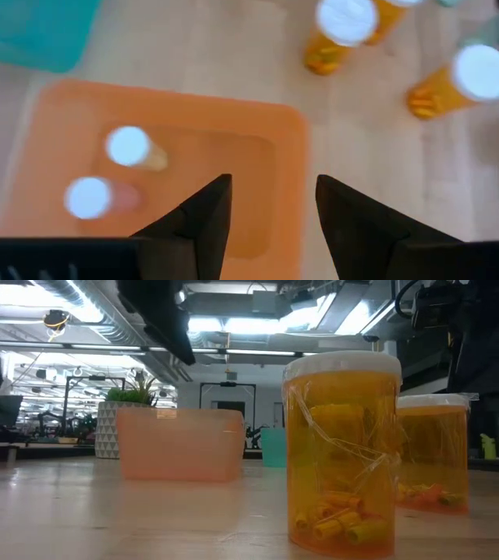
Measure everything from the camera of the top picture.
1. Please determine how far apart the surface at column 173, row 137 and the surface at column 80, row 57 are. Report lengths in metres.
0.123 m
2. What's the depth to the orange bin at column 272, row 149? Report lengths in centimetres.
24.7 cm
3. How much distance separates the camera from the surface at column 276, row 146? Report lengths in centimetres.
24.7 cm
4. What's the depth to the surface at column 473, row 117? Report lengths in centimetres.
26.7 cm
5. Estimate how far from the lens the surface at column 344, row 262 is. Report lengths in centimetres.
8.1 cm
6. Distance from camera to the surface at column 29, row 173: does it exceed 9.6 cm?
yes
